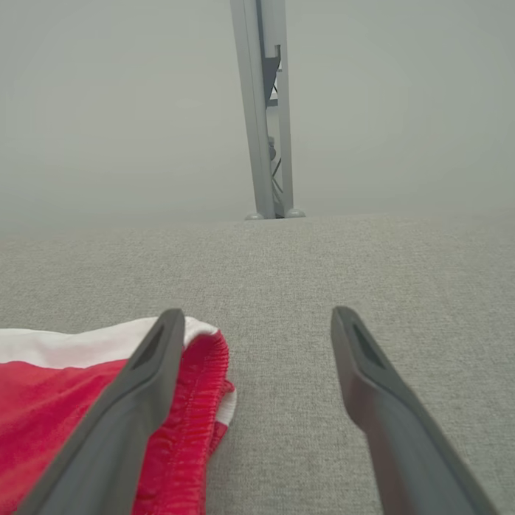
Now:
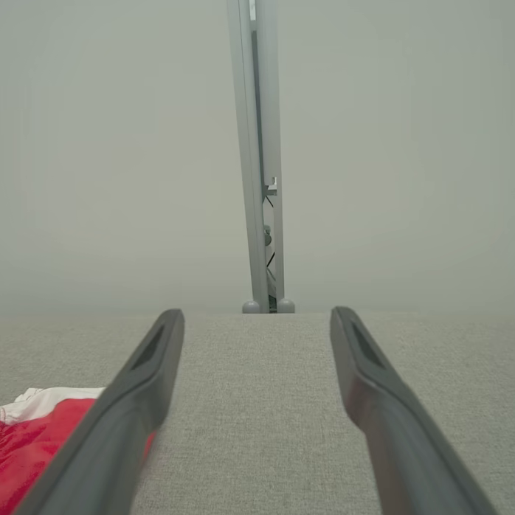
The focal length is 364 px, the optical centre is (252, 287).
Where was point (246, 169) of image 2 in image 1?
[240, 37]
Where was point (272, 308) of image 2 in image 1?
[279, 215]
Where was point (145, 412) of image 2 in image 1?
on the gripper
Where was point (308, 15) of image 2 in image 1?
out of view
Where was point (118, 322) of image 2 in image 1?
[88, 234]
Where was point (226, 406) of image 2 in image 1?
[221, 330]
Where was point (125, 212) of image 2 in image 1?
[94, 107]
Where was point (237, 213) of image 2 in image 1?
[232, 100]
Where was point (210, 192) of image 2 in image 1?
[197, 73]
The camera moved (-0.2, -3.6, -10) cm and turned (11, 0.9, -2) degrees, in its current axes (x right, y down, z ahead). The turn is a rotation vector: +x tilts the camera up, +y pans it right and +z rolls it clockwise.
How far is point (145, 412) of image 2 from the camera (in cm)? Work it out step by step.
In image 1: it moves with the camera, so can't triangulate
Depth by eye ≈ 7.7 cm
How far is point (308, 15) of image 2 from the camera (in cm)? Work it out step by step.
In image 1: out of view, so can't triangulate
Depth by eye ≈ 56.9 cm
